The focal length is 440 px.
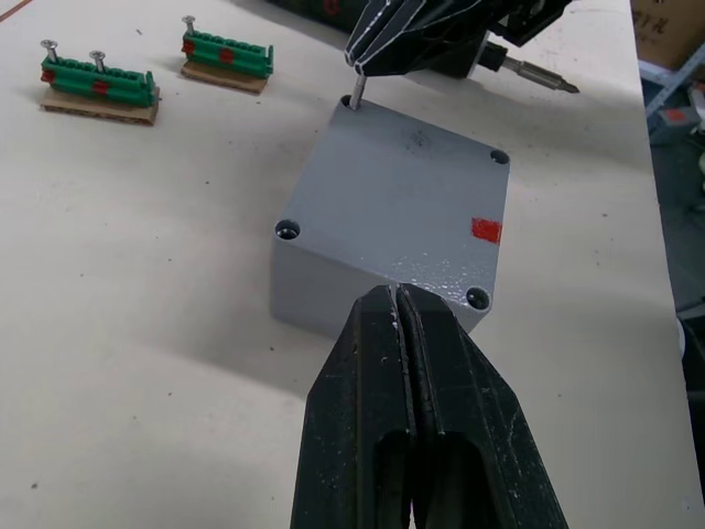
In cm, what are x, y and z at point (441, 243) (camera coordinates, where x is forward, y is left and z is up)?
(13.8, -2.7, 0.6)

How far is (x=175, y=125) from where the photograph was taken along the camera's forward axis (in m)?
0.210

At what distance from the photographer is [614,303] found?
208 mm

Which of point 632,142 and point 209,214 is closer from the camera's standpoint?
point 209,214

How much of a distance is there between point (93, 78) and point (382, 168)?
15.1cm

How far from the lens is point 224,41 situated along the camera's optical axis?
226 millimetres

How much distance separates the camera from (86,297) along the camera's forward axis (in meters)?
0.158

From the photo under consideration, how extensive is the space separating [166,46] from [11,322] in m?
0.167

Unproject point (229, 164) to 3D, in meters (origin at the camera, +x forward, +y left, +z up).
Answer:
(0.204, 0.060, 0.046)

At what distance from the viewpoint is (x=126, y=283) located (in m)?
0.164

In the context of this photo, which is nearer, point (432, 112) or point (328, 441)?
point (328, 441)

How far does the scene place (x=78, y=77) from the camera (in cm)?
19.9

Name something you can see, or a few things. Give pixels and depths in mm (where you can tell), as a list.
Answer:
- small screw (358, 89): 157 mm
- grey box (331, 298)
- lid (408, 209): 143 mm

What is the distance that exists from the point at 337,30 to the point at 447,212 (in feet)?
0.618

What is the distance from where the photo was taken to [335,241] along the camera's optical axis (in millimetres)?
129

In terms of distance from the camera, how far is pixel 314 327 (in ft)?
0.544

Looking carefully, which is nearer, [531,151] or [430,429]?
[430,429]
